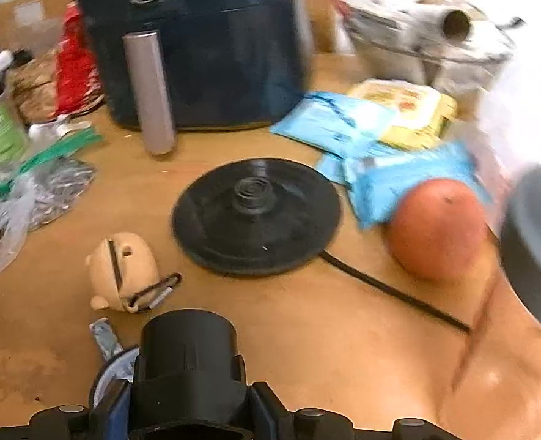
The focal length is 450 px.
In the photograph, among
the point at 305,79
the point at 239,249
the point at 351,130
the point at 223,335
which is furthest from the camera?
the point at 305,79

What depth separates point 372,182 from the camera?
1.322 feet

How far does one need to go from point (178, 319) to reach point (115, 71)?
436 millimetres

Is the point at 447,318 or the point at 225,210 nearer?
the point at 447,318

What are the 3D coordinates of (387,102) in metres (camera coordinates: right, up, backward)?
(0.130, 0.129, -0.482)

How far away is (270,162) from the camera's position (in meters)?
0.454

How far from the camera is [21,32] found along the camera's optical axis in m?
0.821

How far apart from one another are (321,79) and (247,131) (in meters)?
0.167

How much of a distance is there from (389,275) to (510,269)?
0.667 feet

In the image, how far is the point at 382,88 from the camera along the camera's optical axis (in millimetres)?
498

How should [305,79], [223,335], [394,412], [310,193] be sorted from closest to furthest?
[223,335] → [394,412] → [310,193] → [305,79]

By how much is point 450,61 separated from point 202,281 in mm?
349

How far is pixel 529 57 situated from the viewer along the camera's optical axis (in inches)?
12.54

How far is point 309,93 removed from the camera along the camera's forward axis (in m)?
0.548

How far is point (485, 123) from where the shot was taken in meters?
0.383

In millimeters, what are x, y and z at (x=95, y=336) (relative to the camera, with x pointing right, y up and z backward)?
(-133, -88, -324)

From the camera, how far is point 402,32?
42.8cm

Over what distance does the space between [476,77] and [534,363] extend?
1.283 ft

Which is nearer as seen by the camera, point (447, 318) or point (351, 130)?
point (447, 318)

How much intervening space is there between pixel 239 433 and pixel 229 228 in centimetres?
26.5

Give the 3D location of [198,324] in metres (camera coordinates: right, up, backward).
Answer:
(-0.023, -0.033, -0.141)

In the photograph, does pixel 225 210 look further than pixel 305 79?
No

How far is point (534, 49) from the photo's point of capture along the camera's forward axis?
1.061 ft
